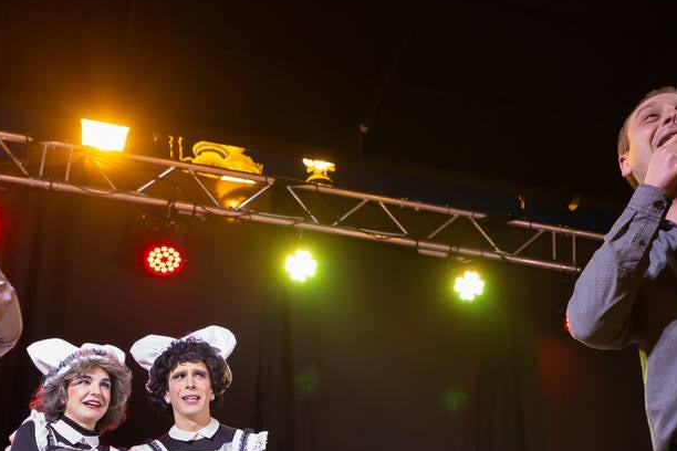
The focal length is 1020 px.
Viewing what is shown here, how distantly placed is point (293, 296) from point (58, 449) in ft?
11.5

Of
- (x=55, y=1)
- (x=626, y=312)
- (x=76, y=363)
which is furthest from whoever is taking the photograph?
(x=55, y=1)

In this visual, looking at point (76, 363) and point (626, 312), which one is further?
point (76, 363)

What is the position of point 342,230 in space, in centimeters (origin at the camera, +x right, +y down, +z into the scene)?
(3, 4, 676)

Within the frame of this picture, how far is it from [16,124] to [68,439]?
12.7 ft

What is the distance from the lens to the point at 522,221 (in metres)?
7.25

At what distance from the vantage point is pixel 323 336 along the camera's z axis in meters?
6.98

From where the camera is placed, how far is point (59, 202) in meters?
6.81

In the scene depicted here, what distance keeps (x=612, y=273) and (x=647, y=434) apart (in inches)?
229

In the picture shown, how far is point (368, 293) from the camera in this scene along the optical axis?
287 inches

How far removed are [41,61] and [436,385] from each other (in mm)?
3406

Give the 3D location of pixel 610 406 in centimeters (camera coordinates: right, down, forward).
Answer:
(207, 138, 759)

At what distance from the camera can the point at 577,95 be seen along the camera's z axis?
22.6 ft

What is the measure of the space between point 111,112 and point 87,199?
598 mm

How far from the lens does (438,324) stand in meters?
7.35

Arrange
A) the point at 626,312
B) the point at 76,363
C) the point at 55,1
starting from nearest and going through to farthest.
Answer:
the point at 626,312 < the point at 76,363 < the point at 55,1

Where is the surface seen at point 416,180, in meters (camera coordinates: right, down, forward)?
(0.60, -0.34, 7.82)

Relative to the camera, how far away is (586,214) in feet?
26.8

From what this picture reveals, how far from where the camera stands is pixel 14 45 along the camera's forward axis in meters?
6.62

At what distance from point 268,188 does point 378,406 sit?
167 centimetres

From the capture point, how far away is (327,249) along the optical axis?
23.9 feet

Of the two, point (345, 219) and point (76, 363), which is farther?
point (345, 219)
